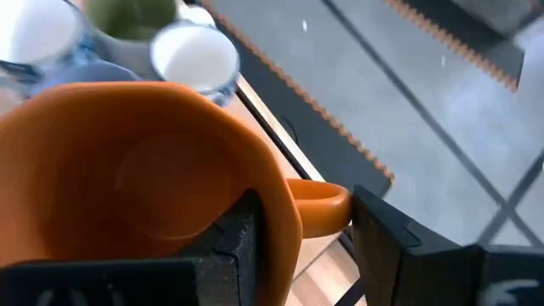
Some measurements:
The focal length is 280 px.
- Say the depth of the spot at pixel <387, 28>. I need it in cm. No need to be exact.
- about 191 cm
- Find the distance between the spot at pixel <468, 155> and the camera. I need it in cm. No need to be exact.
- about 168 cm
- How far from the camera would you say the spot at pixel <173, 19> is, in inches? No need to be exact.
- about 12 in
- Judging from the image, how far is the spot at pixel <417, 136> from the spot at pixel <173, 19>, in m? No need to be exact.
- about 1.63 m
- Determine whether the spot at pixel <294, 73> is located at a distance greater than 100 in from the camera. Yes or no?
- no
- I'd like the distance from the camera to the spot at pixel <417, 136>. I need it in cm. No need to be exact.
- about 163 cm
